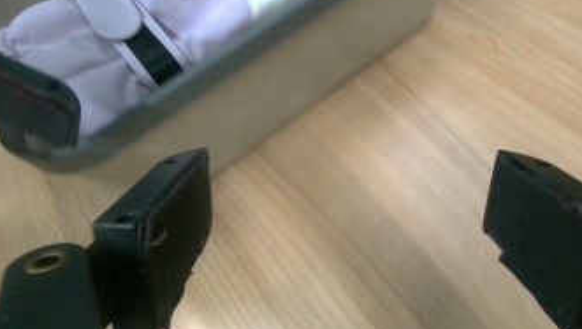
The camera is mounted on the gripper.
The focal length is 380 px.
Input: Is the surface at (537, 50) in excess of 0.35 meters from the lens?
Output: No
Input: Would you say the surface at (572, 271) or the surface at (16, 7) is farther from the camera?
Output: The surface at (16, 7)
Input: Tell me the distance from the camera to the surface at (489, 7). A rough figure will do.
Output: 0.26 meters
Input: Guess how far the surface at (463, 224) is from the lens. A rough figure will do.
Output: 0.20 meters
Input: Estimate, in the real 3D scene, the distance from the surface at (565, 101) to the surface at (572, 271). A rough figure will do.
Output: 0.19 meters
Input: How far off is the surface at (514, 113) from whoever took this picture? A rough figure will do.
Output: 0.22 meters
